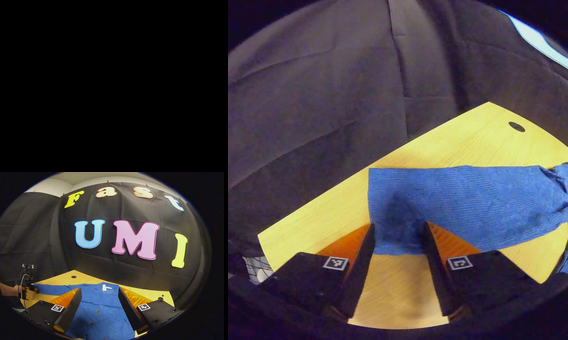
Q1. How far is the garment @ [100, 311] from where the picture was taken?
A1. ~29.4 centimetres

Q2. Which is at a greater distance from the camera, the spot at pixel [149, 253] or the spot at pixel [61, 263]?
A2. The spot at pixel [61, 263]

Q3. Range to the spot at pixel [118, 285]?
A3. ~61.5 centimetres

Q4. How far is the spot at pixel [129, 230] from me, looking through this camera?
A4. ~54.4 centimetres

